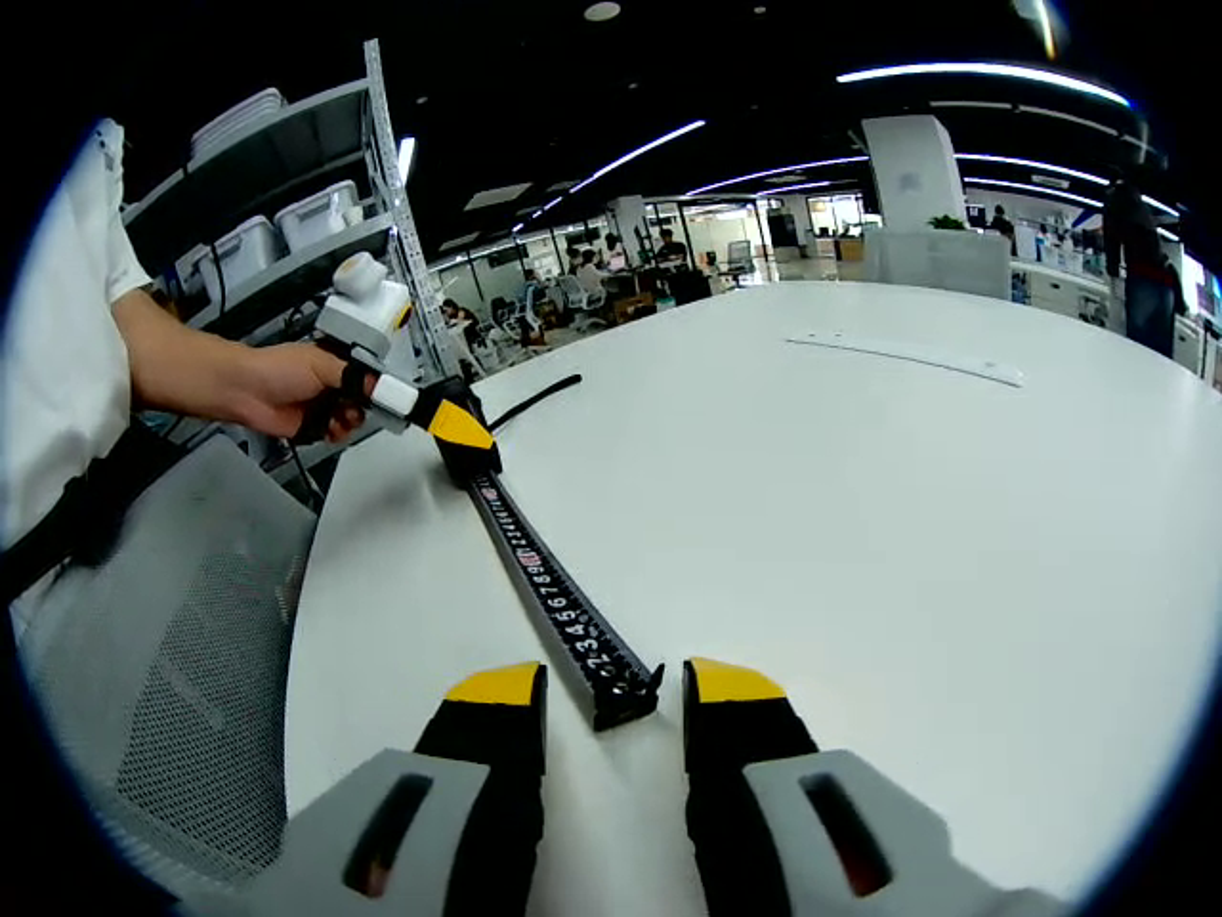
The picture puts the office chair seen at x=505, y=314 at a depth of 529.4 cm.
